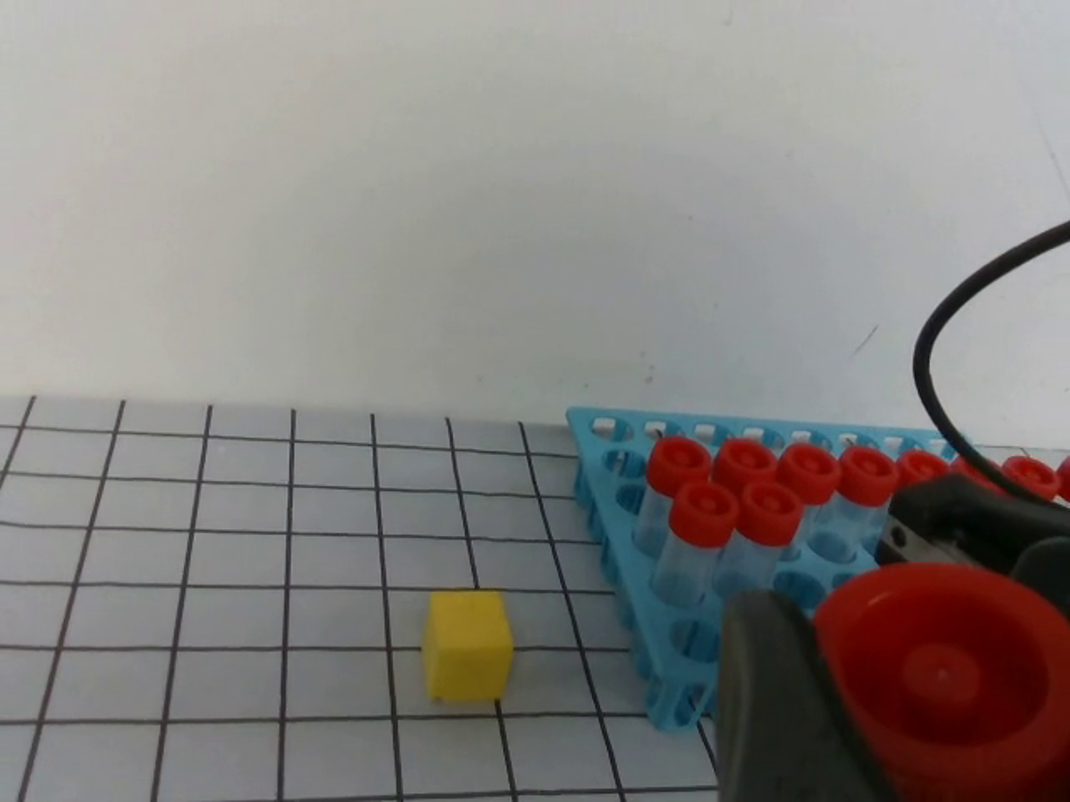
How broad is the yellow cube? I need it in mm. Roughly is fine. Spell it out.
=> forty-five millimetres
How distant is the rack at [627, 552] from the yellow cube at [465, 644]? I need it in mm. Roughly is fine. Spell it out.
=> one hundred seven millimetres
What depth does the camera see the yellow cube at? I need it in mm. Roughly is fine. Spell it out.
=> four hundred seventy-nine millimetres
